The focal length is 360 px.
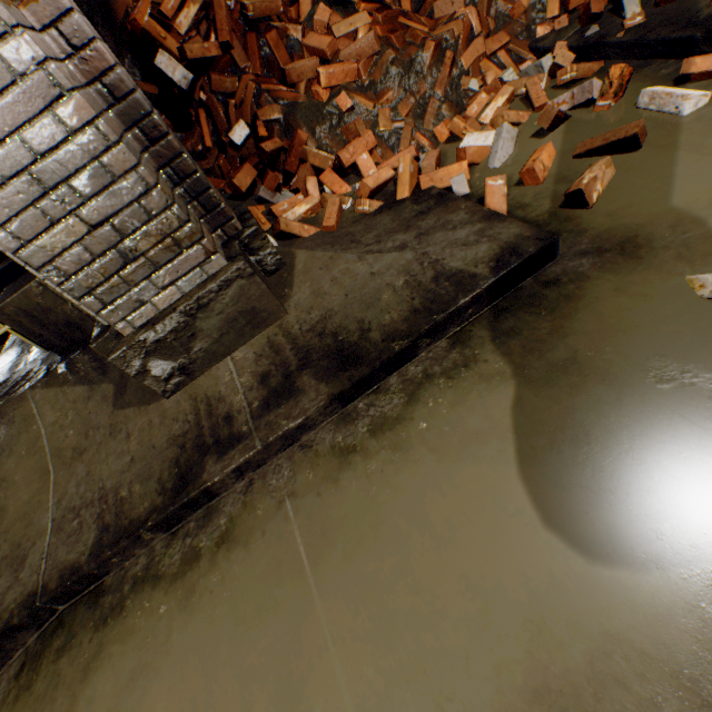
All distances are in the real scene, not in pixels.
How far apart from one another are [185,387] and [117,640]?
1.16 meters

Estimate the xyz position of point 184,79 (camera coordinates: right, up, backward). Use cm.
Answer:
(-137, 220, -283)

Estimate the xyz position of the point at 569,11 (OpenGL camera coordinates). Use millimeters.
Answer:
(1757, 2839, -2936)

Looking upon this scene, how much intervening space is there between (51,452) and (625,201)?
344cm

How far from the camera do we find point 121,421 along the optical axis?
2.10 m

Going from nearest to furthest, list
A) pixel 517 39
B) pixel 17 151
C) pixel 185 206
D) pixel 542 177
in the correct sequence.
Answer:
pixel 17 151, pixel 185 206, pixel 542 177, pixel 517 39

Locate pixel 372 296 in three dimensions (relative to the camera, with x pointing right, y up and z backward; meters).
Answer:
(0.09, 0.32, -1.89)

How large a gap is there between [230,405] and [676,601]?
5.87ft

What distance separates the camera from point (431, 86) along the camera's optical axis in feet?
9.61

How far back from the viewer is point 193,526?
168 cm

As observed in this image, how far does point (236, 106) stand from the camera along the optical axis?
9.86 ft

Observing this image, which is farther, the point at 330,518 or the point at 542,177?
the point at 542,177

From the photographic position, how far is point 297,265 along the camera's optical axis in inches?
85.3

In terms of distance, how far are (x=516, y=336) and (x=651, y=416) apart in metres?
0.55

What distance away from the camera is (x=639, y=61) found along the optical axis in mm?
2410

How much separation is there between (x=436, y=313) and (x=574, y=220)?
89cm

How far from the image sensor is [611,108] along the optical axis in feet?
7.32

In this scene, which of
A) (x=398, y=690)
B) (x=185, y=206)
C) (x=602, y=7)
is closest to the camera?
(x=398, y=690)

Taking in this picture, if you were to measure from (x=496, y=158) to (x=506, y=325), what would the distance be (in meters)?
1.43

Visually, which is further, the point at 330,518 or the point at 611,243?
the point at 611,243

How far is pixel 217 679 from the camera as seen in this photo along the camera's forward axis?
4.07ft

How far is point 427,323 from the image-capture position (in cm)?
164

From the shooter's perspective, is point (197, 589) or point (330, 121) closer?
point (197, 589)
